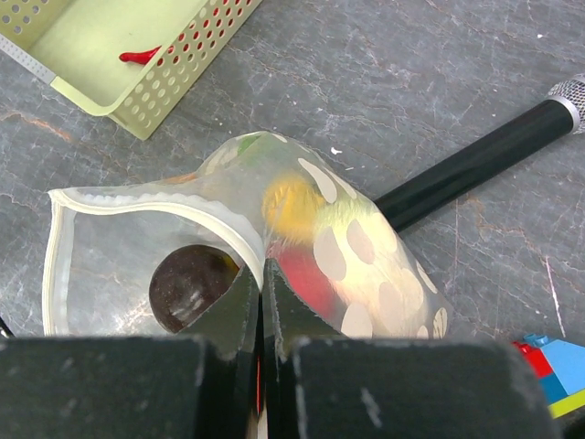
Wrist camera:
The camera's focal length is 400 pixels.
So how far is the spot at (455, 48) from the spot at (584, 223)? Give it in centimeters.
roughly 20.2 centimetres
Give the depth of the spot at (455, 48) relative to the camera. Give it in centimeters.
roughly 40.4 centimetres
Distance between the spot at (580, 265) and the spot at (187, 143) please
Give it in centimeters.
roughly 37.8 centimetres
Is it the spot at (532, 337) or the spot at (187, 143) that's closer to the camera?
the spot at (532, 337)
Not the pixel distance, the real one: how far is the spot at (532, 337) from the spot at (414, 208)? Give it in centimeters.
roughly 14.2 centimetres
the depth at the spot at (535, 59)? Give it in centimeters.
roughly 39.9 centimetres
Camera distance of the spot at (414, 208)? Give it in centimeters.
roughly 34.6 centimetres
